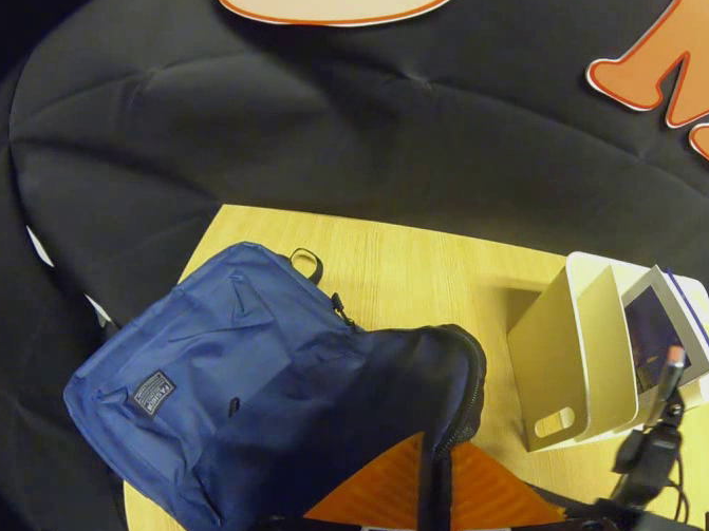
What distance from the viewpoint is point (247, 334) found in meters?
0.337

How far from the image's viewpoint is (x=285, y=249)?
0.569 meters

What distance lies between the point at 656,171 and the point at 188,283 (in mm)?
686

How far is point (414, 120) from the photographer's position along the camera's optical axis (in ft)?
1.303

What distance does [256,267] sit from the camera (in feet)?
1.233

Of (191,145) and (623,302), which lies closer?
(623,302)

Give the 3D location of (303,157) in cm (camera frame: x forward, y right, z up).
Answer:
(48.7, -8.3, 18.4)

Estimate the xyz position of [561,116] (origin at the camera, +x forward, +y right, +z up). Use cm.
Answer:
(33.5, 24.7, 22.9)

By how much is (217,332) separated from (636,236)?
0.751 m

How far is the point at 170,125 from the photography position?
0.405 m

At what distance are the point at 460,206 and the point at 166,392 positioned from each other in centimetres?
51.6

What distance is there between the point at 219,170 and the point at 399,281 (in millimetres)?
369

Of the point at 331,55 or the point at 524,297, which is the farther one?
the point at 524,297

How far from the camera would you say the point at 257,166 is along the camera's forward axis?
1.668 ft

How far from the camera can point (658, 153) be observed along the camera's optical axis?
1.078ft

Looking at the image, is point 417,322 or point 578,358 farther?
point 417,322

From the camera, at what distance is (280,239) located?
58.3 cm

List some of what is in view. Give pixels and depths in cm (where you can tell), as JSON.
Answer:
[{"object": "blue schoolbag", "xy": [218, 386], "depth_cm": 30.2}, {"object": "wooden table", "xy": [408, 270], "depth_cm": 56.0}, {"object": "white bookshelf", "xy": [583, 356]}]
